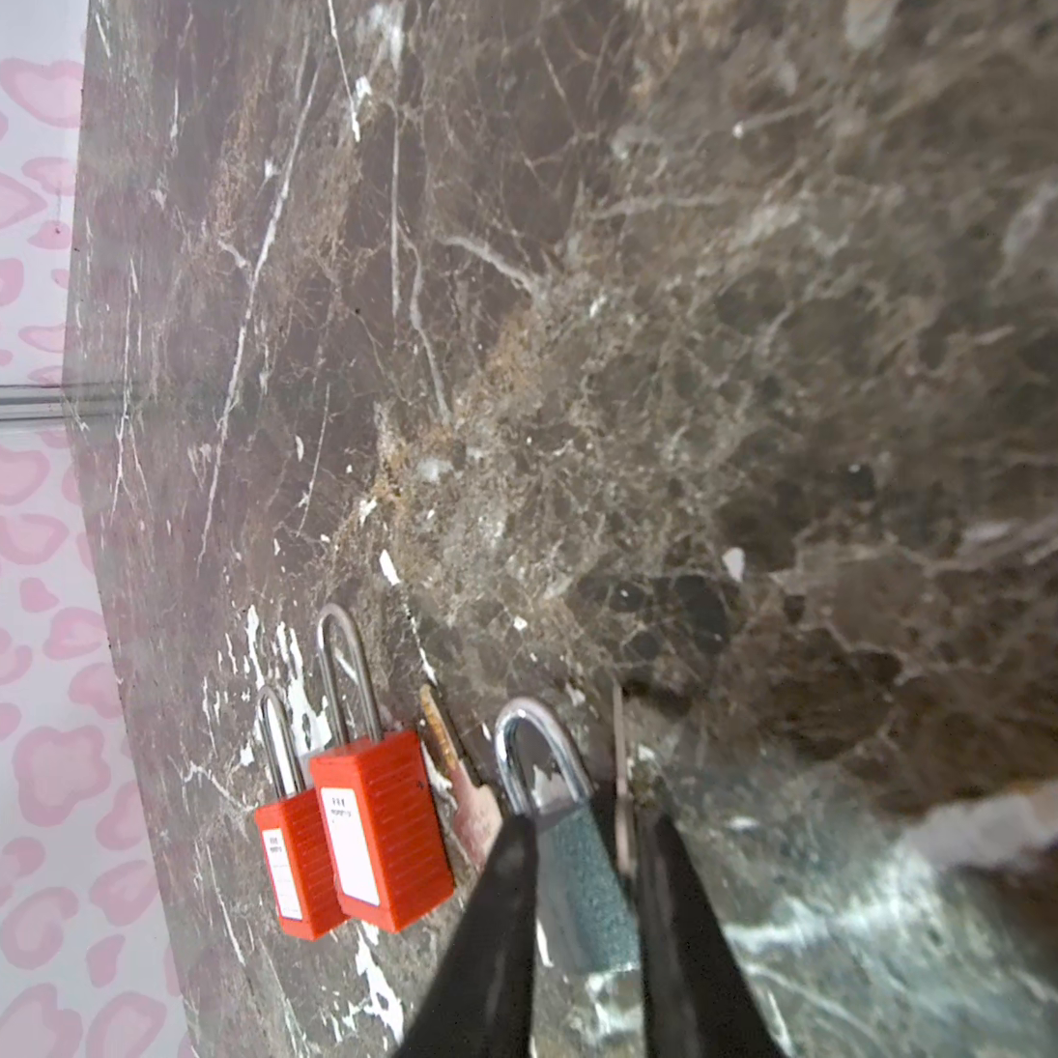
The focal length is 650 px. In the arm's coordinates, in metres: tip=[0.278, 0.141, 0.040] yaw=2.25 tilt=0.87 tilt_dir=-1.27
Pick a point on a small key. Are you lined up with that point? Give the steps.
Small key: pixel (618, 752)
Spot straight below the gripper: (705, 761)
Error right in the image ≈ -0.021 m
Error up in the image ≈ -0.006 m
Image right, in the arm's axes = (cos(yaw), sin(yaw)) = (cos(2.25), sin(2.25)) = (-0.628, 0.778)
Image up, in the arm's axes = (-sin(yaw), cos(yaw)) = (-0.778, -0.628)
Move = error right × image right + error up × image up = -0.021 × (-0.628, 0.778) + (-0.006) × (-0.778, -0.628) = (0.018, -0.013) m
New position = tip + move = (0.278, 0.141) + (0.018, -0.013) = (0.296, 0.128) m
Distance to move = √(0.018² + (-0.013)²) = 0.022 m
Lined up (within 0.02 m)? 0.022 ≥ 0.02, so no
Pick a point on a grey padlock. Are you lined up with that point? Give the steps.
Grey padlock: pixel (587, 892)
Spot straight below the gripper: (705, 761)
Error right in the image ≈ -0.018 m
Error up in the image ≈ -0.028 m
Image right, in the arm's axes = (cos(yaw), sin(yaw)) = (cos(2.25), sin(2.25)) = (-0.628, 0.778)
Image up, in the arm's axes = (-sin(yaw), cos(yaw)) = (-0.778, -0.628)
Move = error right × image right + error up × image up = -0.018 × (-0.628, 0.778) + (-0.028) × (-0.778, -0.628) = (0.033, 0.004) m
New position = tip + move = (0.278, 0.141) + (0.033, 0.004) = (0.311, 0.145) m
Distance to move = √(0.033² + 0.004²) = 0.033 m
Lined up (within 0.02 m)? 0.033 ≥ 0.02, so no
